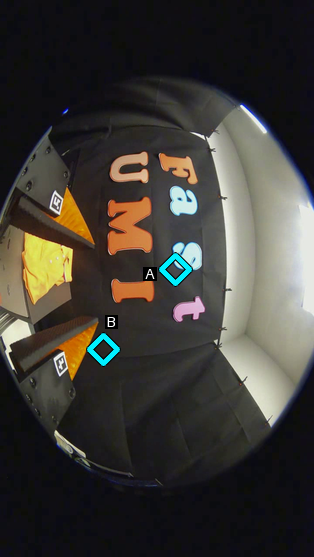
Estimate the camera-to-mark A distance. Approximately 97.9 centimeters.
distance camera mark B Approximately 97.1 centimeters.
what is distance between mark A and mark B Approximately 89.3 centimeters.
